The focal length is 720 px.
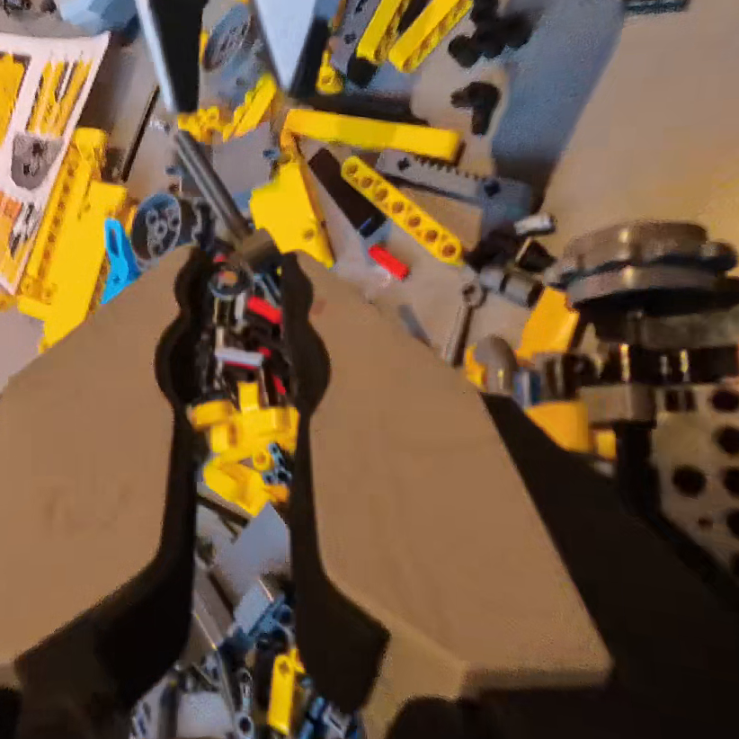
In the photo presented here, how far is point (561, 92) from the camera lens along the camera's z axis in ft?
0.720

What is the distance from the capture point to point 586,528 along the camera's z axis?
0.083 metres

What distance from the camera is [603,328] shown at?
7.99 inches

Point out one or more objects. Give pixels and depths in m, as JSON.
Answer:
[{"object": "thin grey axle", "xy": [206, 185], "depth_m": 0.161}]

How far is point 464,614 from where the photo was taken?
7.2 cm

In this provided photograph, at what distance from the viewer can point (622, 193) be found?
0.208m

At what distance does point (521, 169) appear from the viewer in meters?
0.222

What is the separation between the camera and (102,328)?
102mm
